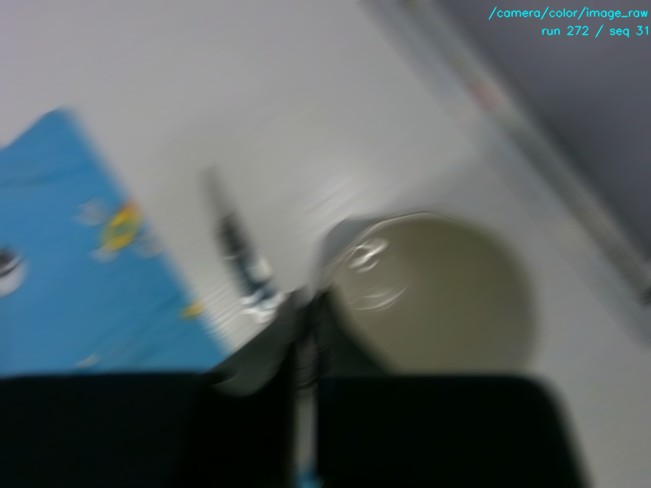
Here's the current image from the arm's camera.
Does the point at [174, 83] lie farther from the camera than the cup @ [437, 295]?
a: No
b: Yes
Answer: b
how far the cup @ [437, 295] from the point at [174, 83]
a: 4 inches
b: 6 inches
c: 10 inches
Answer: c
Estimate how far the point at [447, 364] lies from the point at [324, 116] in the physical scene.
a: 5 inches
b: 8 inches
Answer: b
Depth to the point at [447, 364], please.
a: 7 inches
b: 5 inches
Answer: a
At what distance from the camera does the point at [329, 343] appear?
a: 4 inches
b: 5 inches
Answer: a
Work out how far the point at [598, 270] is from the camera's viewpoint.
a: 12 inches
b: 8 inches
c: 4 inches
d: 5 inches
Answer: a
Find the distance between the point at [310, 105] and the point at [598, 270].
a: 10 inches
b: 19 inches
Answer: a
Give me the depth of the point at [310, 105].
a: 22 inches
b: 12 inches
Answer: b
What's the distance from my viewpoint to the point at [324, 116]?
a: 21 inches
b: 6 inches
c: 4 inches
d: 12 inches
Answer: d
